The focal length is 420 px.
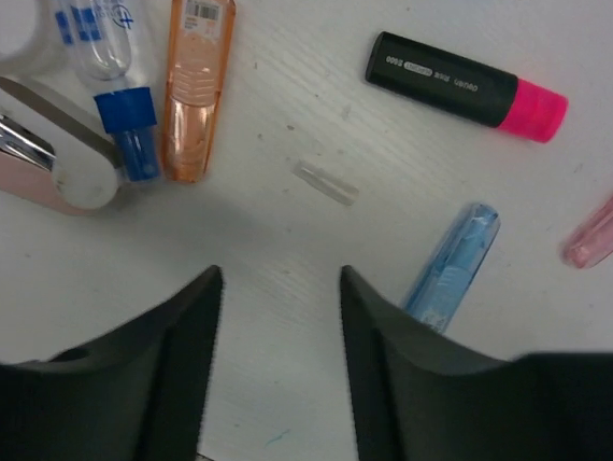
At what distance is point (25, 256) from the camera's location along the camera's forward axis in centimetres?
20.0

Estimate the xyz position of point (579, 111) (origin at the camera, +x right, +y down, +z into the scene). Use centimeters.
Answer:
(15.2, -6.6, 23.3)

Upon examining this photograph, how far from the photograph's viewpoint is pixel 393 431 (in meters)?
0.078

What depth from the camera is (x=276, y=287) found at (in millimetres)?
228

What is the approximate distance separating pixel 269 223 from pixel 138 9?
11.2cm

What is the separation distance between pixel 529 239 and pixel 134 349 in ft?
0.784

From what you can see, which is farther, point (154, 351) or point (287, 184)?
point (287, 184)

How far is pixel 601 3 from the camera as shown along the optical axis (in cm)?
21.9

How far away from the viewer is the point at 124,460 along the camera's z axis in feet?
0.224

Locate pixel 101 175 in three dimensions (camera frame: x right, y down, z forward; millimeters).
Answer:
(-85, -23, 172)

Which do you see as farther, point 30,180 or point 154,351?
point 30,180

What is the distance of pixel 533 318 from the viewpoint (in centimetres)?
26.7

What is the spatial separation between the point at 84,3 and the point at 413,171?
168mm

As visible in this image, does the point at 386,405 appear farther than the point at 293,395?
No

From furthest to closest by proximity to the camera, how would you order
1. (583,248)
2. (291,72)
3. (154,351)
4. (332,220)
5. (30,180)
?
(583,248)
(332,220)
(291,72)
(30,180)
(154,351)

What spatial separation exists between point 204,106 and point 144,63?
0.098 feet

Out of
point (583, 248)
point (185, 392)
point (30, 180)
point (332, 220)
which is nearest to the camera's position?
point (185, 392)

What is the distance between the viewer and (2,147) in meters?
0.166

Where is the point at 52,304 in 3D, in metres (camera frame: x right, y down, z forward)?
(-0.129, 0.037, 0.208)

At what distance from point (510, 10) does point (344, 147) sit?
0.108 meters

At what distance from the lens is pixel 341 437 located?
0.264 meters

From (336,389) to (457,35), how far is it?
0.678 ft

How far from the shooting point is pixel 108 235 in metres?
0.204
